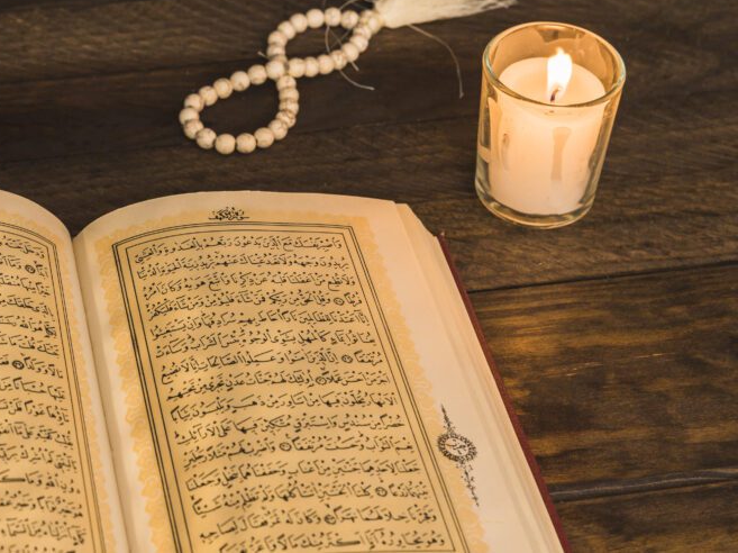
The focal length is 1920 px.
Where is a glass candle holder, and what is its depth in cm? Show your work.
Position in the image: (546, 121)
Edges: (530, 225), (562, 23)
Size in pixels = √((562 − 530)² + (225 − 23)²) = 205 px
Actual size ≈ 7.5 cm
Distance from the camera = focal length × actual size ÷ size in pixels = 1920 × 7.5 ÷ 205 = 70.2 cm
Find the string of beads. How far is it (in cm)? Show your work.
Position in the image: (280, 78)
Edges: (196, 139), (372, 9)
Size in pixels = √((372 − 196)² + (139 − 9)²) = 219 px
Actual size ≈ 8.8 cm
Distance from the camera = focal length × actual size ÷ size in pixels = 1920 × 8.8 ÷ 219 = 77.2 cm
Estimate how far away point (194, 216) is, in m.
0.689
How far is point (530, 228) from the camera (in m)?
0.718
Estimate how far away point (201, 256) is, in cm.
67.8
